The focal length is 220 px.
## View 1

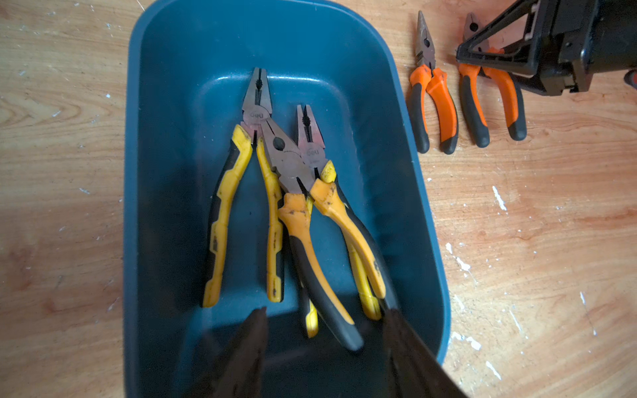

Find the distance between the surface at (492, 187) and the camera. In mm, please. The surface at (492, 187) sits about 249 mm away.
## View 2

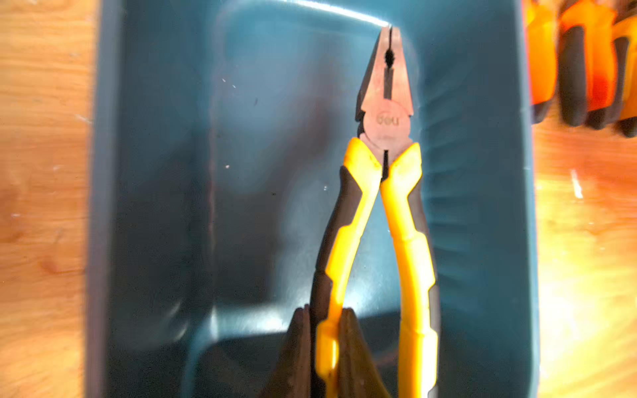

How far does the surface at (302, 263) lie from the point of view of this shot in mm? It's 135 mm away.
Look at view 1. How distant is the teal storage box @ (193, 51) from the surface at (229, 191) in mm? Just about 96 mm.
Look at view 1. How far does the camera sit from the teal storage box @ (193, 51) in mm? Around 158 mm.
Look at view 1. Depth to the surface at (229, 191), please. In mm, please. 161 mm from the camera.
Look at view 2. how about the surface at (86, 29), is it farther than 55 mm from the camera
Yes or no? Yes.
